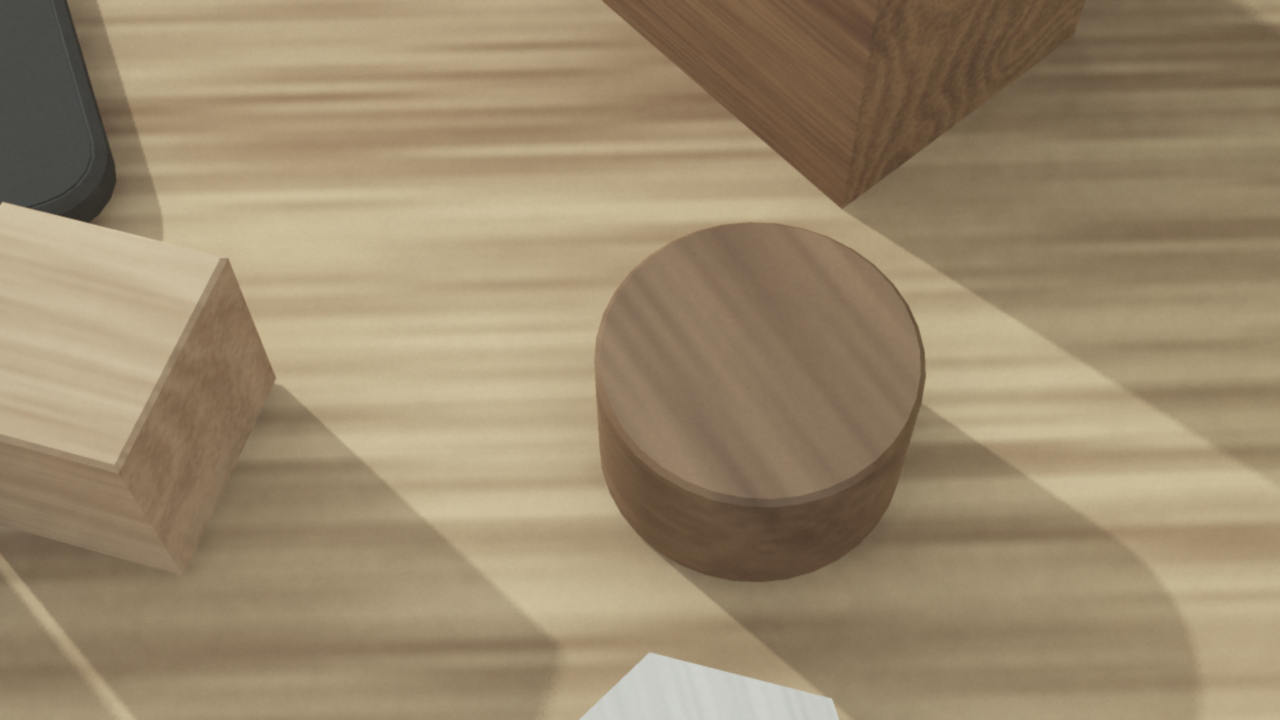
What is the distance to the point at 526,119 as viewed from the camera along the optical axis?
0.856ft

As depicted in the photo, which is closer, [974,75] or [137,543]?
[137,543]

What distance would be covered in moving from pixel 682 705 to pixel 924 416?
0.212 feet

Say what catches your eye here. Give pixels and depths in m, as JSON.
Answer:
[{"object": "cylinder", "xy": [756, 399], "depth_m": 0.205}]

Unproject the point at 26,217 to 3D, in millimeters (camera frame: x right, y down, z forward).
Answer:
(-80, -19, 212)

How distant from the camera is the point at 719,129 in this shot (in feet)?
0.852

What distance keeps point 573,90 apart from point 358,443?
71 millimetres

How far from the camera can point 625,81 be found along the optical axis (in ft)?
0.869

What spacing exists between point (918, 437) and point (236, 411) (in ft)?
0.315

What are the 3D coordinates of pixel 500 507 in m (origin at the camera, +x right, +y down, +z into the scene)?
(-0.019, 0.021, 0.226)

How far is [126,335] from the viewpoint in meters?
0.202

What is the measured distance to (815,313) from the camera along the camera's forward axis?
0.212m

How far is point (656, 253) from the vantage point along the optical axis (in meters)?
0.217

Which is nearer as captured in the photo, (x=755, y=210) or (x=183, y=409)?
(x=183, y=409)

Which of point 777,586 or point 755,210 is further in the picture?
point 755,210

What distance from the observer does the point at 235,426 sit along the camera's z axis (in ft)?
0.738

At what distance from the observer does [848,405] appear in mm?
205

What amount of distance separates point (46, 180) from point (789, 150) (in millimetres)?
114
